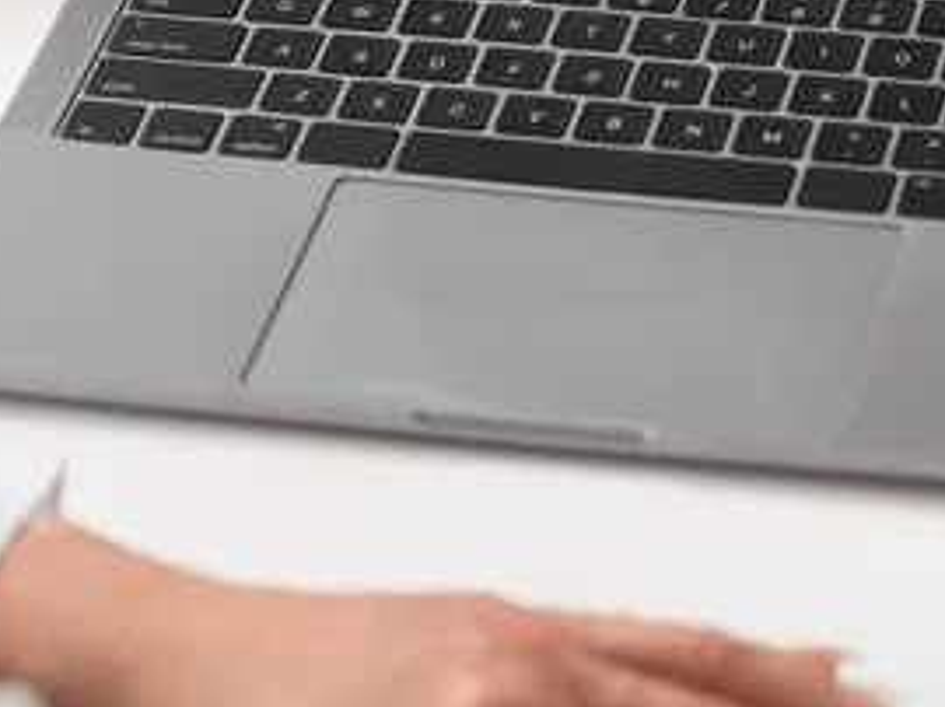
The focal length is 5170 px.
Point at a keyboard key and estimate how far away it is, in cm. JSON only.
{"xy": [596, 169], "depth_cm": 121.8}
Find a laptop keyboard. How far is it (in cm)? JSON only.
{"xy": [680, 78], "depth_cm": 124.5}
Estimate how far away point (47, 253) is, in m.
1.20
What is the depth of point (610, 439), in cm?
114.5
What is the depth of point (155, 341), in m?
1.17
